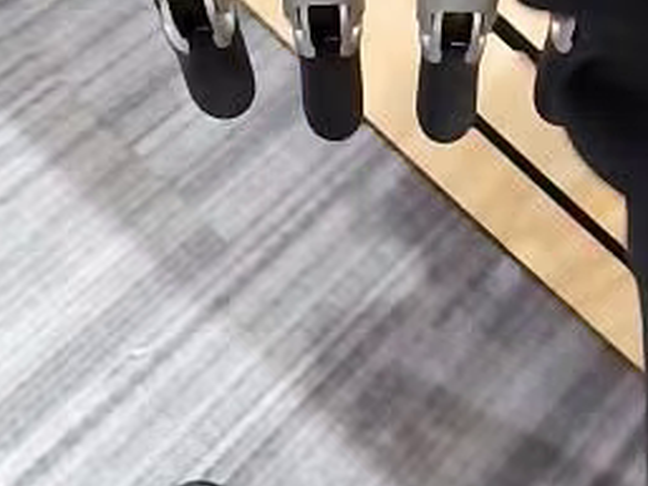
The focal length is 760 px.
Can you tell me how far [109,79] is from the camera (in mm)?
690

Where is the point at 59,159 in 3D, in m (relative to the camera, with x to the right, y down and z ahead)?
(-0.213, -0.066, 0.664)

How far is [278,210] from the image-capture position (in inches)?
25.77

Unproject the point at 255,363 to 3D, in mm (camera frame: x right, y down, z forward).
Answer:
(-53, 96, 607)

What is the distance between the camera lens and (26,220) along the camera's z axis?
645mm

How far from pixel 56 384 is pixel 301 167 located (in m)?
0.26

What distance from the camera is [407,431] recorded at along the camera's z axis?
594mm

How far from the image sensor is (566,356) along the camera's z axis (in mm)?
623

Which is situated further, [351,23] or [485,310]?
[485,310]

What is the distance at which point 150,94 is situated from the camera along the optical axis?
0.69 metres

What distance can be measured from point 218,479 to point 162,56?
14.42 inches

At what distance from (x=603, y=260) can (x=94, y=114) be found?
0.43 meters

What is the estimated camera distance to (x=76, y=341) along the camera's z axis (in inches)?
24.02

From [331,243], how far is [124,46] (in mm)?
249

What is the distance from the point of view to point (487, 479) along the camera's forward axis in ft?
1.92

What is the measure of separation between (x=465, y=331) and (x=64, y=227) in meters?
0.34

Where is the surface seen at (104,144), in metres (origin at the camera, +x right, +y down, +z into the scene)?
(-0.179, -0.080, 0.669)

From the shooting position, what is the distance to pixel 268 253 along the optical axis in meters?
0.64

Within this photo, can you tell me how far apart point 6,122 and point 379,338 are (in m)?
0.35
